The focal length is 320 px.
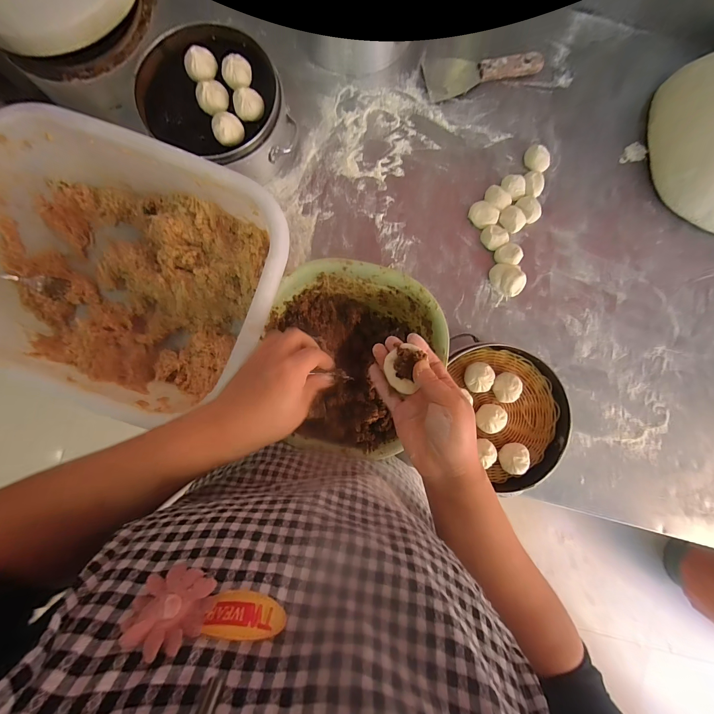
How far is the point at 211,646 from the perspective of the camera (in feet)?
0.463

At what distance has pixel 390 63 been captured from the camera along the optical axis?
51.7 centimetres

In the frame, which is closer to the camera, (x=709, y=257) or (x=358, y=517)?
(x=358, y=517)

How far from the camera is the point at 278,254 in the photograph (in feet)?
1.172

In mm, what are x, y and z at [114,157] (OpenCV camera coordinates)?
(-301, -248, 398)

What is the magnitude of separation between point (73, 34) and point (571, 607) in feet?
6.881

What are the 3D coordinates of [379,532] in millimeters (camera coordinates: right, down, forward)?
(15, 120, 220)

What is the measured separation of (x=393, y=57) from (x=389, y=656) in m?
0.727

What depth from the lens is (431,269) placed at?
494 millimetres

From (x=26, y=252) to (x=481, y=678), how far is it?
0.652 m

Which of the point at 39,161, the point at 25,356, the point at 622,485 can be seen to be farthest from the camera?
the point at 622,485

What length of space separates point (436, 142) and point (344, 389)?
1.383 ft

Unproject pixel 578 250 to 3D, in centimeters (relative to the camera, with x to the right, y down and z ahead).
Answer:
(34.6, -16.6, 49.9)

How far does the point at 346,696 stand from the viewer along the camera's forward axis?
0.134m

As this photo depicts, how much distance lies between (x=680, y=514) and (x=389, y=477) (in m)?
0.470

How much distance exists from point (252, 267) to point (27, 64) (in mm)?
527

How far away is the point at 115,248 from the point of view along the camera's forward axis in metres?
0.435

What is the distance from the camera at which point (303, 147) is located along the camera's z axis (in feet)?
1.653

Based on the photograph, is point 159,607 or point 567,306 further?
point 567,306

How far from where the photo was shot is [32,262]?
437 millimetres

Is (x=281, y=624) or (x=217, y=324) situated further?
(x=217, y=324)

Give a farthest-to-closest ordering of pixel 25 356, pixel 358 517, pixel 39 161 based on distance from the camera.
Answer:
pixel 39 161
pixel 25 356
pixel 358 517

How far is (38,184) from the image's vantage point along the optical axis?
0.418 metres
